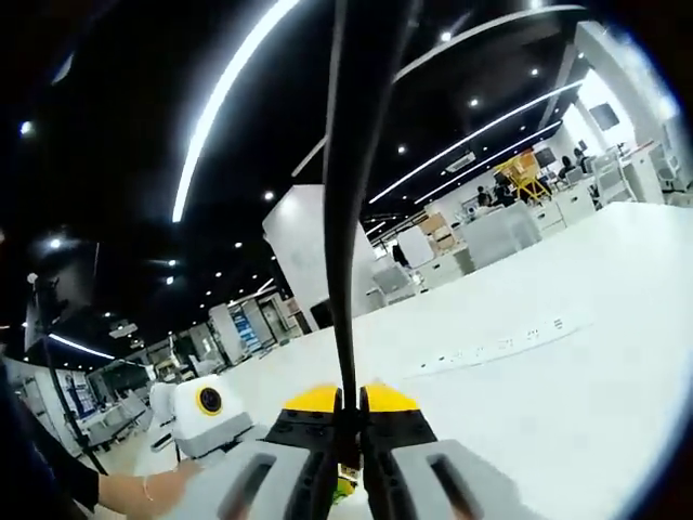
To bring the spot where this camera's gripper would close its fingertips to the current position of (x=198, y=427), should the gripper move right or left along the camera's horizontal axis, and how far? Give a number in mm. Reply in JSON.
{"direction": "left", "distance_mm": 135}

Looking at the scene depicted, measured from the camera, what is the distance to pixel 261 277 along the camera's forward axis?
5.189 metres

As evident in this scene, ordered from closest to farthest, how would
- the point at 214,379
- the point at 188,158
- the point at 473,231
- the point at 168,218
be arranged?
the point at 214,379, the point at 473,231, the point at 188,158, the point at 168,218

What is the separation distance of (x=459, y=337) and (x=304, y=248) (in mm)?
2978

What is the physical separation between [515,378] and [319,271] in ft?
9.846

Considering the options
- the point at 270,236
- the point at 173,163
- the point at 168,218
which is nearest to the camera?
the point at 173,163

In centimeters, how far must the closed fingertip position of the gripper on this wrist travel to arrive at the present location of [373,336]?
60.6

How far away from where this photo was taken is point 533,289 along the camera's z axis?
0.358 meters

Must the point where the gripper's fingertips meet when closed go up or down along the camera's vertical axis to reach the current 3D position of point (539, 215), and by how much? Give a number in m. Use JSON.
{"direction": "up", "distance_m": 0.593}

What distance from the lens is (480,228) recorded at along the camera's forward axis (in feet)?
3.843

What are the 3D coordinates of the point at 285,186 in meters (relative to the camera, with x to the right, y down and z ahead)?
(-1.078, -1.480, 3.519)

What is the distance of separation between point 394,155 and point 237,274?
446.5 cm

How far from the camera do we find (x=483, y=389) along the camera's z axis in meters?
0.214

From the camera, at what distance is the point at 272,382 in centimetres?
70.4

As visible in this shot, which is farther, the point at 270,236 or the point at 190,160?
the point at 270,236

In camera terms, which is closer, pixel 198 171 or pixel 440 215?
pixel 198 171

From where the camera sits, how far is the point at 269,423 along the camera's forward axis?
385 mm

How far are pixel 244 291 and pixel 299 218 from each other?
114.95 inches

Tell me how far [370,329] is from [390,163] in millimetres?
4398

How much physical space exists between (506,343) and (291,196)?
328.6 cm

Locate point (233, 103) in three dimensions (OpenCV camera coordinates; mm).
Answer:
(-1150, -1700, 1559)

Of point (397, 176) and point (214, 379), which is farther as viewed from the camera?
point (397, 176)

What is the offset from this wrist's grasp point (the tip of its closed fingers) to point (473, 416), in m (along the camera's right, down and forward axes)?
(0.120, 0.095, 0.055)

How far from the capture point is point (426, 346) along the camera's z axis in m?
0.432

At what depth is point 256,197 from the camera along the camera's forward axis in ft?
11.055

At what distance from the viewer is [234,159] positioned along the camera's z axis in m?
2.360

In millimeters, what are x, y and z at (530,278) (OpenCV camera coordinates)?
(423, 9, 414)
